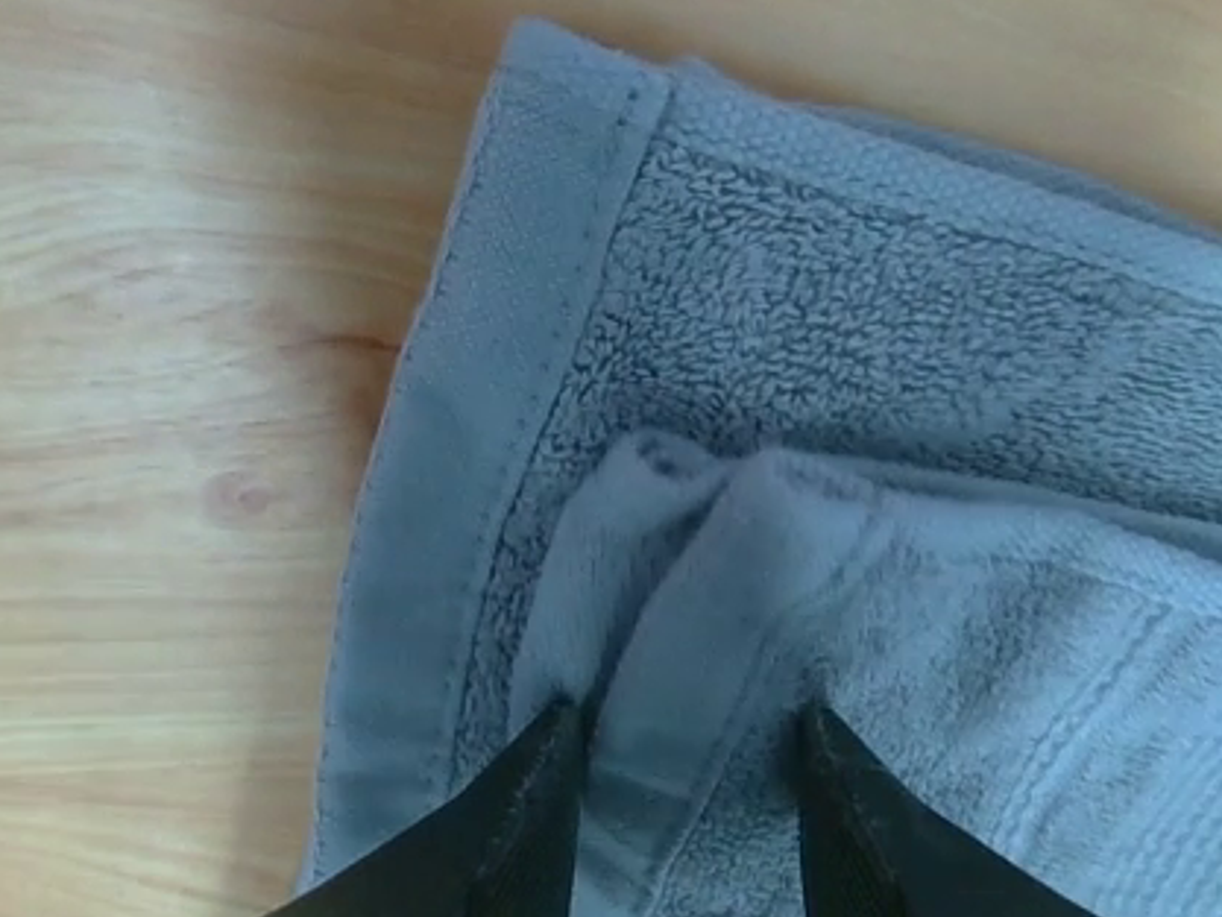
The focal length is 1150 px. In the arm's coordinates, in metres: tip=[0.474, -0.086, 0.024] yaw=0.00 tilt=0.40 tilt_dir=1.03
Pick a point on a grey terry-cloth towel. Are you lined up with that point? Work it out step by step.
Grey terry-cloth towel: pixel (719, 265)
Where the gripper would land: (688, 736)
Error right in the image: about 0.004 m
Error up in the image: about 0.060 m
Image right, in the arm's axes = (cos(yaw), sin(yaw)) = (cos(0.00), sin(0.00)) = (1.000, 0.000)
Image up, in the arm's axes = (-sin(yaw), cos(yaw)) = (0.000, 1.000)
Move = error right * image right + error up * image up = 0.004 * (1.000, 0.000) + 0.060 * (0.000, 1.000) = (0.004, 0.060) m
Target = tip + move = (0.474, -0.086) + (0.004, 0.060) = (0.478, -0.026) m
Distance to move = sqrt(0.004^2 + 0.060^2) = 0.060 m
Lined up (within 0.02 m)? 0.060 >= 0.02, so no
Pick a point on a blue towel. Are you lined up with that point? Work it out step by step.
Blue towel: pixel (1220, 446)
Where the gripper would land: (688, 736)
Error right in the image: about 0.068 m
Error up in the image: about 0.036 m
Image right, in the arm's axes = (cos(yaw), sin(yaw)) = (cos(0.00), sin(0.00)) = (1.000, 0.000)
Image up, in the arm's axes = (-sin(yaw), cos(yaw)) = (0.000, 1.000)
Move = error right * image right + error up * image up = 0.068 * (1.000, 0.000) + 0.036 * (0.000, 1.000) = (0.068, 0.036) m
Target = tip + move = (0.474, -0.086) + (0.068, 0.036) = (0.542, -0.050) m
Distance to move = sqrt(0.068^2 + 0.036^2) = 0.077 m
Lined up (within 0.02 m)? 0.077 >= 0.02, so no
